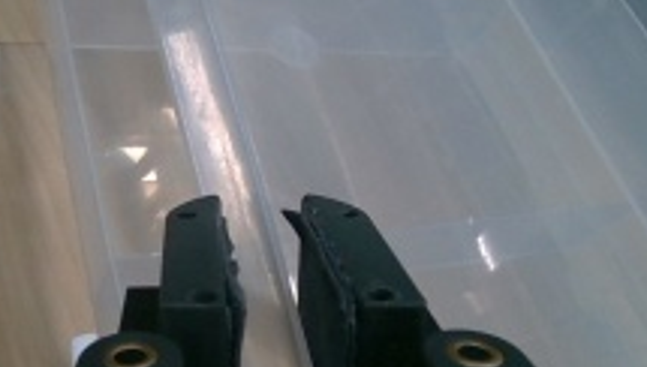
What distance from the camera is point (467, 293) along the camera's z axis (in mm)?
250

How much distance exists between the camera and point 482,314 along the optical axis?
0.811ft

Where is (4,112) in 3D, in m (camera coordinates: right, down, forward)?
(-0.148, -0.033, 0.286)

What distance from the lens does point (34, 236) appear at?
260mm

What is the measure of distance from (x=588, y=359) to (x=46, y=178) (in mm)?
226

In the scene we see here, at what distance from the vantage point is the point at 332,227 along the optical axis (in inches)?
3.78

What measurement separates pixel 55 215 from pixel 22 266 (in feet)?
0.094

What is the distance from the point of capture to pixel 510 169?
0.284 meters

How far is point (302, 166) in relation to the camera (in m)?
0.251

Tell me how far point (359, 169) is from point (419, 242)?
0.036 metres

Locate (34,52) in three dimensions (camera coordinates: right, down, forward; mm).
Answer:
(-146, -67, 313)

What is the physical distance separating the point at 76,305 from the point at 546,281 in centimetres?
18.2

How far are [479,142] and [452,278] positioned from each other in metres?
0.065

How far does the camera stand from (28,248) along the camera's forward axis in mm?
256

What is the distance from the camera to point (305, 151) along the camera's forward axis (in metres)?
0.255

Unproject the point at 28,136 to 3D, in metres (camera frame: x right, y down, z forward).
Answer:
(-0.136, -0.022, 0.285)

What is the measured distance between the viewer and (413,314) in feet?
0.254

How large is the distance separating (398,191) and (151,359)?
0.202 meters
